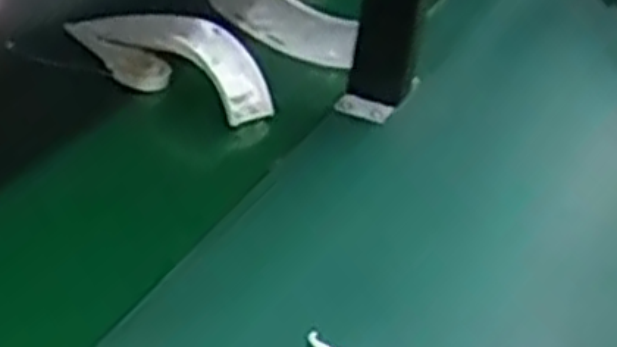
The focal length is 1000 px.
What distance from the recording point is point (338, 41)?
2.941 feet

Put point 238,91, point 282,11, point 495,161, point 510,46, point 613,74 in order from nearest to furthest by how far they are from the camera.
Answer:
point 238,91, point 282,11, point 613,74, point 510,46, point 495,161

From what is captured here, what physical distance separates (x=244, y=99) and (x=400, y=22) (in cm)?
13.3

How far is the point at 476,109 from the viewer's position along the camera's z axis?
4.091ft

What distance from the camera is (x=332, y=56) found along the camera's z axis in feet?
3.030

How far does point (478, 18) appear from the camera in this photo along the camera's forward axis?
1.146 meters

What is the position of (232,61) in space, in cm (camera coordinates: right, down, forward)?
(-5.9, -8.7, 77.6)

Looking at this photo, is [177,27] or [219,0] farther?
[219,0]

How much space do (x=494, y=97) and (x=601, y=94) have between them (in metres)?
0.182

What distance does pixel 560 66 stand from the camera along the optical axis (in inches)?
42.18

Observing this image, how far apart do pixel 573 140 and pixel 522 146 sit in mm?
95

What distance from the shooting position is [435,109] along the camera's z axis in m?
1.312

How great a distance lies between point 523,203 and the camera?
126.8 centimetres

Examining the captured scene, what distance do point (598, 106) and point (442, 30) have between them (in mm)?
233

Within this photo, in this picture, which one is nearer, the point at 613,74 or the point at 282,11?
the point at 282,11

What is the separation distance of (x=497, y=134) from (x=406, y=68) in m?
0.482

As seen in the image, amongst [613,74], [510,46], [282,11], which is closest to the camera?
[282,11]

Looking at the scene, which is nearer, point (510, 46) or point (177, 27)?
point (177, 27)

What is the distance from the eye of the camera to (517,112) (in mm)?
1187

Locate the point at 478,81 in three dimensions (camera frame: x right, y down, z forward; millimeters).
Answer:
(205, -111, 1213)

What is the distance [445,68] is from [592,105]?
0.237m

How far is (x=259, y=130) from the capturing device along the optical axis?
79.0 cm

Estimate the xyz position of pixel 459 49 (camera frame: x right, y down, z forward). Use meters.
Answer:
(0.181, -0.149, 1.206)
